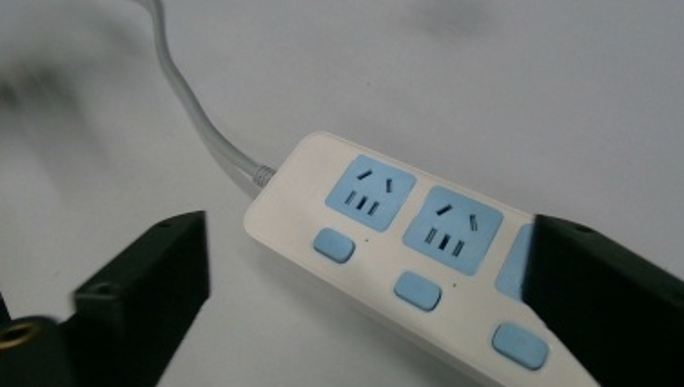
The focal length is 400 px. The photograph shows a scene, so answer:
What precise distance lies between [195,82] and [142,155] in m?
0.070

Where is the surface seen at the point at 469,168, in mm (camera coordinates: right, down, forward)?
(70, -14, 222)

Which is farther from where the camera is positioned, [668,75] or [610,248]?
[668,75]

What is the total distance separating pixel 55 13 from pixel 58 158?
0.682 feet

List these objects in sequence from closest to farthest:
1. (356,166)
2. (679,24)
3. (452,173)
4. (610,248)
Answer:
(610,248) < (356,166) < (452,173) < (679,24)

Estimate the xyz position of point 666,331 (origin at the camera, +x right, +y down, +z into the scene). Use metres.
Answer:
(0.050, 0.021, 0.062)

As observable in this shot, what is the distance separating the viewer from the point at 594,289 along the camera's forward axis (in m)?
0.075

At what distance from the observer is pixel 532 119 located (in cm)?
23.1

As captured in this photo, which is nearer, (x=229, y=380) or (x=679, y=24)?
(x=229, y=380)

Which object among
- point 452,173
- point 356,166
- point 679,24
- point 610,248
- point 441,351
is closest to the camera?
point 610,248

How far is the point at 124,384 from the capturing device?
60 millimetres

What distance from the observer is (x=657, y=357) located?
6.4 cm

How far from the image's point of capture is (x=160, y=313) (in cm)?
7.0

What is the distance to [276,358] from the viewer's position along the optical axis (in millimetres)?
186

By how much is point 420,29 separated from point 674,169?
0.566 ft

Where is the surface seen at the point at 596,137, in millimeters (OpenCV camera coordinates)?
(137, -30, 219)

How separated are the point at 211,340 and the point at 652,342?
18.2 centimetres

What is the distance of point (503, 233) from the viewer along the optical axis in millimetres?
170

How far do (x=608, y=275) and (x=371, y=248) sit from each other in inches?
4.36

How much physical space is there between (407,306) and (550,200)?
0.328ft

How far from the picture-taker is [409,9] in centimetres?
29.8

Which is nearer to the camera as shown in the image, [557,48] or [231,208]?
[231,208]

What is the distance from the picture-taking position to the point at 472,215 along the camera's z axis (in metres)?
0.176
